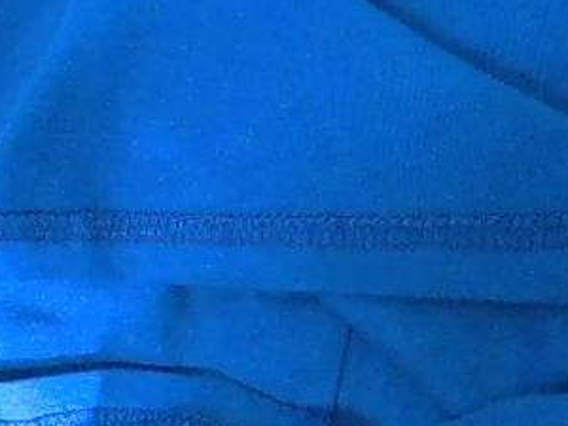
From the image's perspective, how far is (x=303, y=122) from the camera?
0.171 meters

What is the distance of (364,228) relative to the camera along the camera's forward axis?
0.532ft

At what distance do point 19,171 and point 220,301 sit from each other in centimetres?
5.8

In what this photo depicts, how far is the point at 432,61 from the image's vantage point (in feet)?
0.539

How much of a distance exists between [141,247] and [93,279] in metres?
0.014

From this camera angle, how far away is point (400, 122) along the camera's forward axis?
0.164 meters

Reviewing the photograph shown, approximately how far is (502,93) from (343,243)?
0.148ft

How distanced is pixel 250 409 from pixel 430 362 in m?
0.046

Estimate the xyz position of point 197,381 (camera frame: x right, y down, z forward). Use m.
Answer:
(-0.022, 0.042, 0.186)

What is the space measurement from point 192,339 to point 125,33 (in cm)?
7.9

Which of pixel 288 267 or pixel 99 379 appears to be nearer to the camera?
pixel 288 267

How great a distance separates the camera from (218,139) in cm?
17.6

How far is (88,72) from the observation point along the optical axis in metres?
0.184

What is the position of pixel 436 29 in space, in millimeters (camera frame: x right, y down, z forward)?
(34, -41, 169)

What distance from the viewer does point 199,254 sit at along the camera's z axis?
0.172 meters

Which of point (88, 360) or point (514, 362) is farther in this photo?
point (88, 360)

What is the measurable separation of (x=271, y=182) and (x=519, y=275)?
0.057 meters

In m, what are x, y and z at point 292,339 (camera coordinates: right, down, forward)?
(0.002, 0.030, 0.177)

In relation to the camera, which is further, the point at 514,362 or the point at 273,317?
the point at 273,317

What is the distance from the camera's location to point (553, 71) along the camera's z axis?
156 mm

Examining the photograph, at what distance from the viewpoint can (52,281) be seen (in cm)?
17.7
